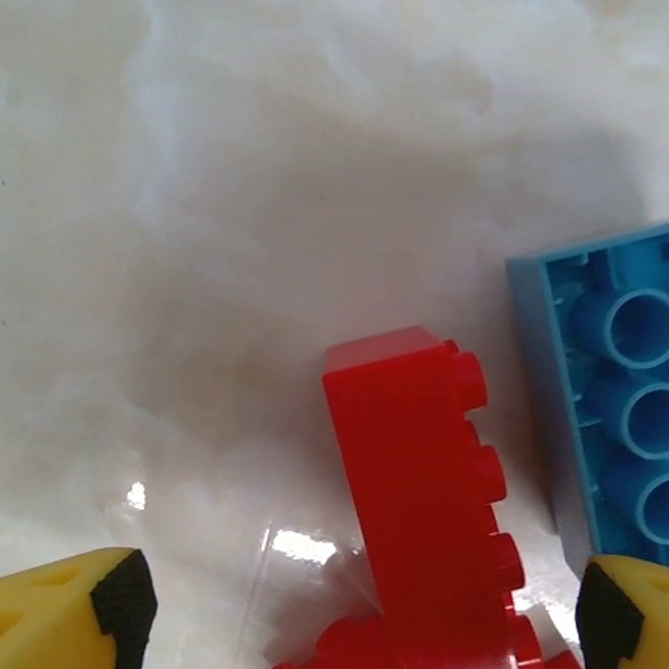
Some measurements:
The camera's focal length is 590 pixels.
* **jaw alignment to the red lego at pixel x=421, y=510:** right by 0.3 in, up by 0.5 in
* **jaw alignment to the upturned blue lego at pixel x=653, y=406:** right by 2.0 in, up by 0.8 in
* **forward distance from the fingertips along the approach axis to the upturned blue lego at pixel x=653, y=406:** 0.8 in
